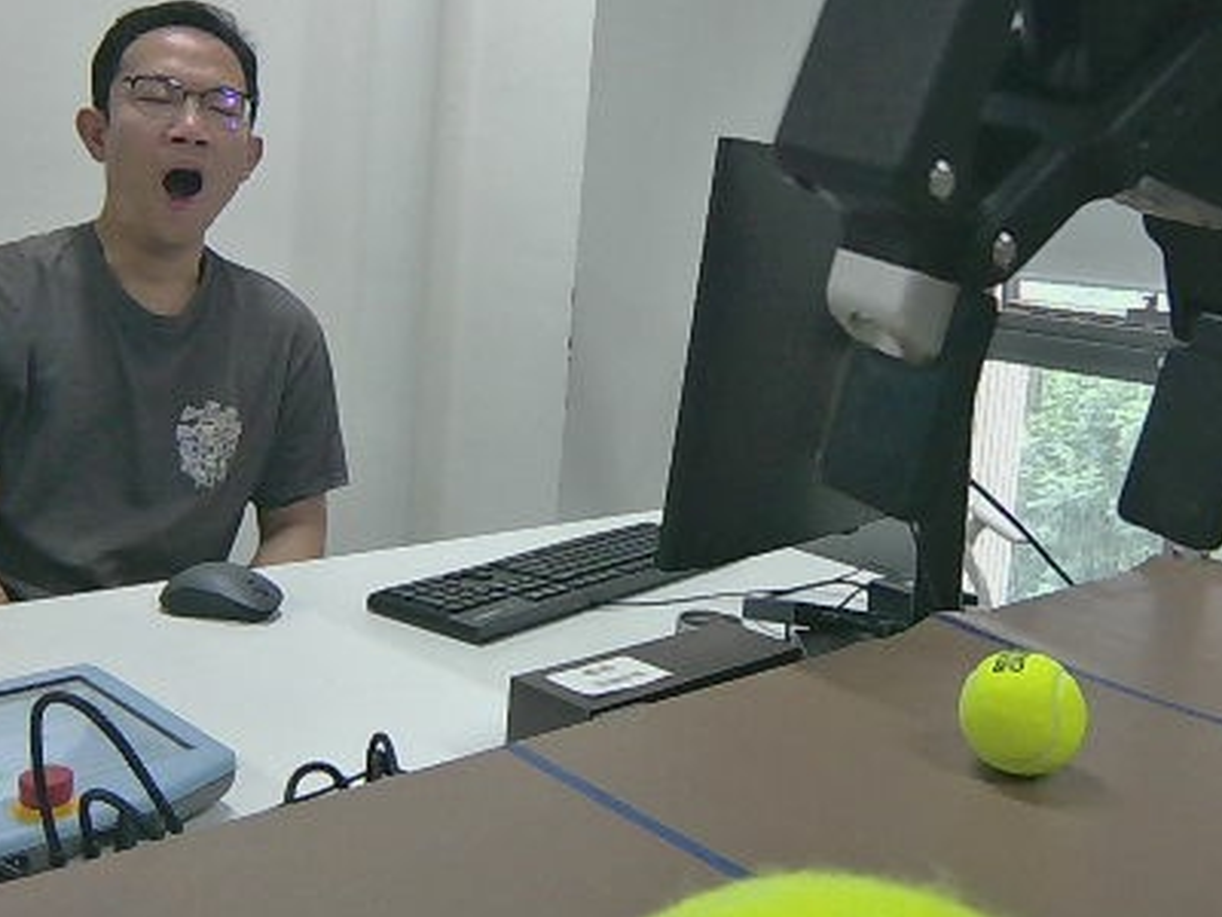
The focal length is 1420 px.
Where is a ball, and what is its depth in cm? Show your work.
Position in the image: (1024, 710)
Endpoints: (960, 713), (1086, 713)
Apparent size = 1086 - 960 = 126 px
Real size ~ 6.8 cm
Distance = focal length * real size / apparent size = 1420 * 6.8 / 126 = 76.6 cm
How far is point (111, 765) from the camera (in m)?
0.855
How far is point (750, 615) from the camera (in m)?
1.254
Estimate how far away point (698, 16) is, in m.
2.460
